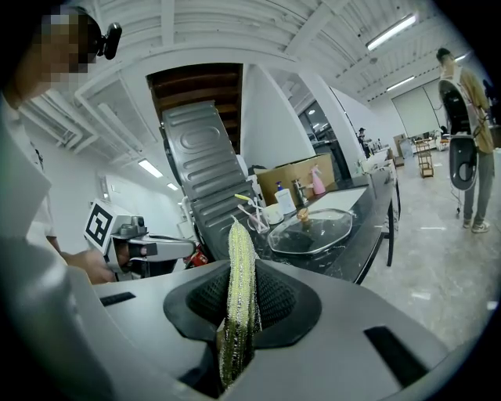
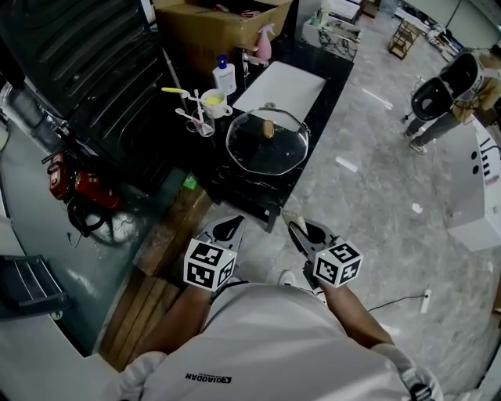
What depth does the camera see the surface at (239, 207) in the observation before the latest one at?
59.7 cm
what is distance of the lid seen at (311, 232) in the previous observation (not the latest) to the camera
35.7 cm
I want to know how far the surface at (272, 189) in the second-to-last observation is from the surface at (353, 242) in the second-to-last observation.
87.0 cm
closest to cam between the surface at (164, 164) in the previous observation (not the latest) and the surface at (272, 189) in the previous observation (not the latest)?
the surface at (272, 189) in the previous observation (not the latest)
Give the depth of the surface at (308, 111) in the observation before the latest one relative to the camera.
392.6 cm
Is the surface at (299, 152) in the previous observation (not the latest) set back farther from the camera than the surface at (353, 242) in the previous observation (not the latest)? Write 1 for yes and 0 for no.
1
